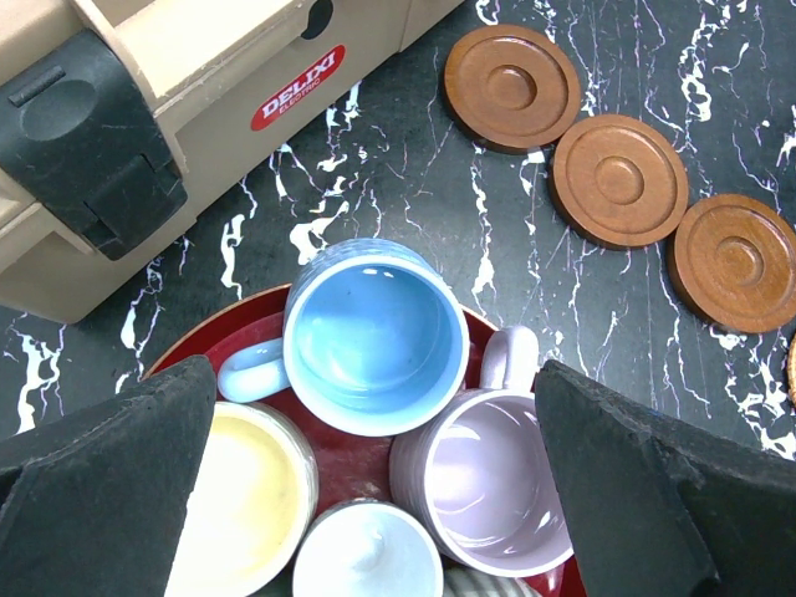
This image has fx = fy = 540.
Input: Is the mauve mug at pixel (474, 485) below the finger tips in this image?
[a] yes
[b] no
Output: a
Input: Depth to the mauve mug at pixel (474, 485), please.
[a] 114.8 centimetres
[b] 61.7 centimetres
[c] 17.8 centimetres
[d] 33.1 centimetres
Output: d
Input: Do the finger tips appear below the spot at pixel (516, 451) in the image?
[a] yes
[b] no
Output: b
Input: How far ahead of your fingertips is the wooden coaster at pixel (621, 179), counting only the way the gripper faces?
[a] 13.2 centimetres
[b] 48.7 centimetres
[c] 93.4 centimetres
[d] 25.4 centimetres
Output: d
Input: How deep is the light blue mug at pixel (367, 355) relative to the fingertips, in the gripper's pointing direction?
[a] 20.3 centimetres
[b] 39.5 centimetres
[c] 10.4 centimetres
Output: c
